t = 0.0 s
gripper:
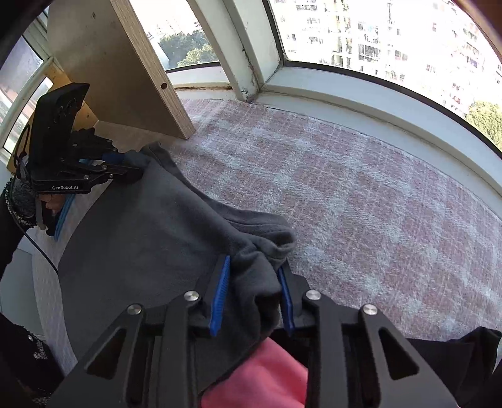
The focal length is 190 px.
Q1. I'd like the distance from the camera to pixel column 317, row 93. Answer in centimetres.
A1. roughly 16.3 centimetres

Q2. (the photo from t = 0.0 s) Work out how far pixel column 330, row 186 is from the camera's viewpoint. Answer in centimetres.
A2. roughly 13.8 centimetres

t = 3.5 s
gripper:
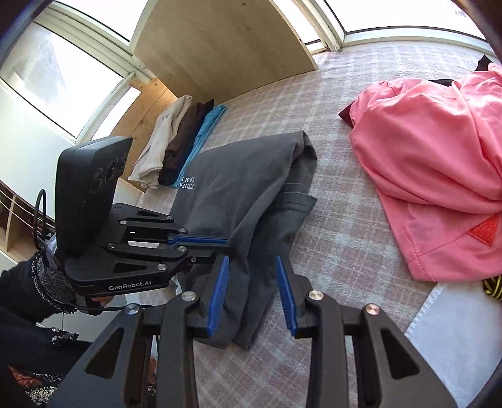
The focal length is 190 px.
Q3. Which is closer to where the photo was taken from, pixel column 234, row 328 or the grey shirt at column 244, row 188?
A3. pixel column 234, row 328

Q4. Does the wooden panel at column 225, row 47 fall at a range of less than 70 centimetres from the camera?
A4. yes

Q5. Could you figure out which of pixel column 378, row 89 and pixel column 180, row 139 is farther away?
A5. pixel column 180, row 139

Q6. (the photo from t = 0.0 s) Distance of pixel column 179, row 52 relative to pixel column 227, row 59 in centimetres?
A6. roughly 17.9 centimetres

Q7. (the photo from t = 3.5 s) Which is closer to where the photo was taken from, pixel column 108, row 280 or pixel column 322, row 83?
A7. pixel column 108, row 280

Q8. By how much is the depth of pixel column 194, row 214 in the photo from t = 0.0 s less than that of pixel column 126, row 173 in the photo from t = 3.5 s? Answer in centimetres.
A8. 48.9 centimetres

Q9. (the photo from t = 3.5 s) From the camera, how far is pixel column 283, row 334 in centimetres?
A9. roughly 14.6 centimetres

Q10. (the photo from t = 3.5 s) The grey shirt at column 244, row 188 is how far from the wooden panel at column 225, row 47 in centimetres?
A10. roughly 39.9 centimetres

